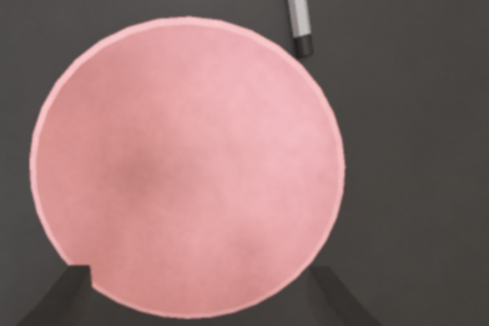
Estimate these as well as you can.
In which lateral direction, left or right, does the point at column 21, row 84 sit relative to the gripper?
Left

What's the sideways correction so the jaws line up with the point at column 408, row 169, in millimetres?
143 mm right

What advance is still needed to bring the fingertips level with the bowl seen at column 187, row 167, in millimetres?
137 mm

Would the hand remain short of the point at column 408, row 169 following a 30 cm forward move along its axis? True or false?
False

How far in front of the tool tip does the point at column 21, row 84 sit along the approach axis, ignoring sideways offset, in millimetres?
140 mm

